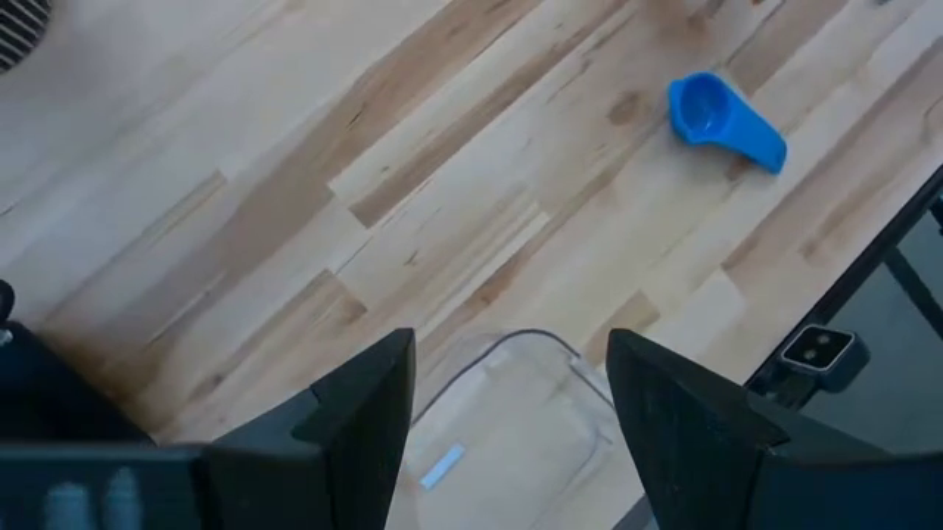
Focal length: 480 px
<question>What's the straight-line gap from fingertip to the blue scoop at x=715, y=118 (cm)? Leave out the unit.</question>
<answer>36.9</answer>
